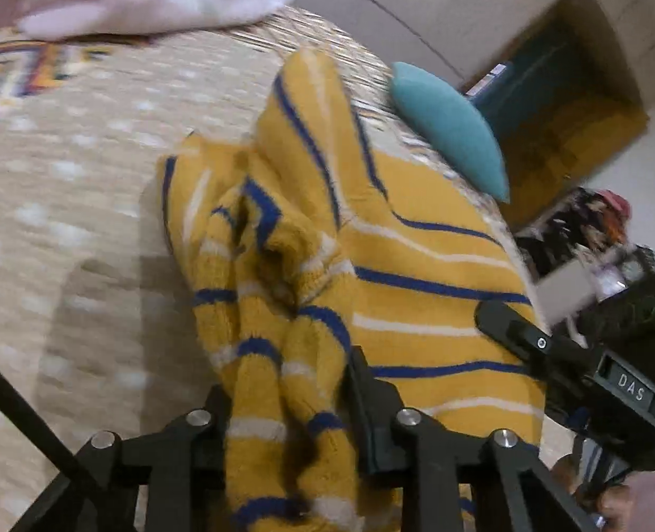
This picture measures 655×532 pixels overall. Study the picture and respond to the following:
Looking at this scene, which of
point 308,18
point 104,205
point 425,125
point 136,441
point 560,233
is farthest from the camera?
point 560,233

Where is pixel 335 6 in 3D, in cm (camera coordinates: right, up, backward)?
(8.0, 153.9, -147.0)

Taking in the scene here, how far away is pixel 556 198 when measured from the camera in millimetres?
2166

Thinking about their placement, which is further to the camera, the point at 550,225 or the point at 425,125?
the point at 550,225

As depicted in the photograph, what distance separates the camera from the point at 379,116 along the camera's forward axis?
0.584 m

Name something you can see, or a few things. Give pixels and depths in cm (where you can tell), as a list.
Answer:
- small yellow knit sweater [393, 282]
- teal cushion [451, 129]: 68.4 cm
- beige dotted quilt [45, 213]: 11.3 cm

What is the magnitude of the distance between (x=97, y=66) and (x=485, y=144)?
0.814m

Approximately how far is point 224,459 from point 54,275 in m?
0.112

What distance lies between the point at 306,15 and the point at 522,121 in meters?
2.890

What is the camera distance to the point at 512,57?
2266 millimetres

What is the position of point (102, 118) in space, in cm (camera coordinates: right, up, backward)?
(-15.0, 10.1, -16.3)

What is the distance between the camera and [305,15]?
89.3 cm

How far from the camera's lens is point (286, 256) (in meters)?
0.103

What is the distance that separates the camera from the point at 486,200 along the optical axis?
0.829m

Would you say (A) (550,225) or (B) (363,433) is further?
(A) (550,225)

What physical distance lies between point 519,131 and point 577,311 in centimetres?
216.8

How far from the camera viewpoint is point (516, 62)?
7.560 ft

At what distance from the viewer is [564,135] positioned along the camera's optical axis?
2.234m
